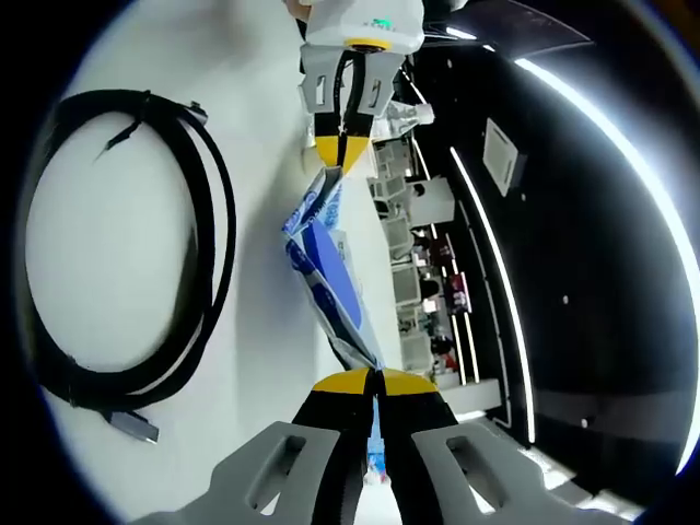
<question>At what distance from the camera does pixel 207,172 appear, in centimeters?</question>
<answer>Estimated at 10.9 cm.</answer>
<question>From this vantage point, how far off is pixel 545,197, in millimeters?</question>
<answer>It's 2160 mm away.</answer>
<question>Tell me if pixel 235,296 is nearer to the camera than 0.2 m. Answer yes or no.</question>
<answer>yes</answer>
